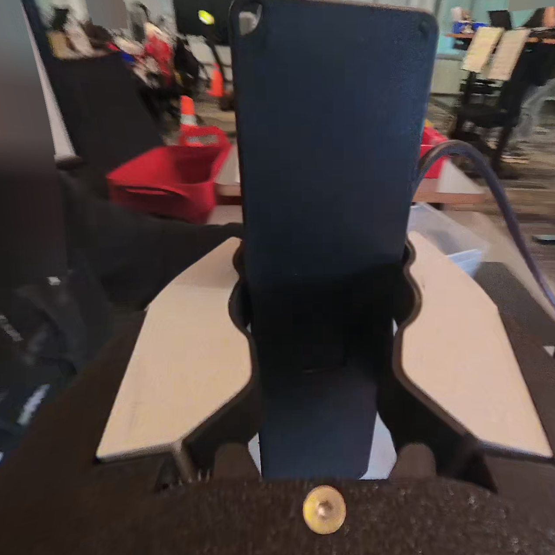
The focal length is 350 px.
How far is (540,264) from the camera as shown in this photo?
6.515 feet

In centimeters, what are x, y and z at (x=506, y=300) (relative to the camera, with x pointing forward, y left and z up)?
(63.7, -44.9, -4.3)

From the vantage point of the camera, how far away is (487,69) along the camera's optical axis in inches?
99.38

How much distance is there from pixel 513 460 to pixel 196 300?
7.8 cm

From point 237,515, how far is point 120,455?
2.5cm

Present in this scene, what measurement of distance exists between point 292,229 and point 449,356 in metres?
0.048

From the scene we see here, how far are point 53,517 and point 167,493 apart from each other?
0.058ft

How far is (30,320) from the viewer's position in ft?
1.288

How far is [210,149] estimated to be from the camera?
127.1 cm

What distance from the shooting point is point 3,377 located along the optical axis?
14.19 inches

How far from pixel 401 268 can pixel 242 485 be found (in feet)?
0.232

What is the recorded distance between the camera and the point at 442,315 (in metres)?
0.085

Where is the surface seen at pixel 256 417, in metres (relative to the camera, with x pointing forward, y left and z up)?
(0.079, 0.004, -0.030)

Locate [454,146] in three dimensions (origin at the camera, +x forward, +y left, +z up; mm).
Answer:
(130, -71, 53)

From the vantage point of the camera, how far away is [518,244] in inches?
12.96

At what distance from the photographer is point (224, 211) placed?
0.951 meters

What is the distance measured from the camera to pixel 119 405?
74 mm
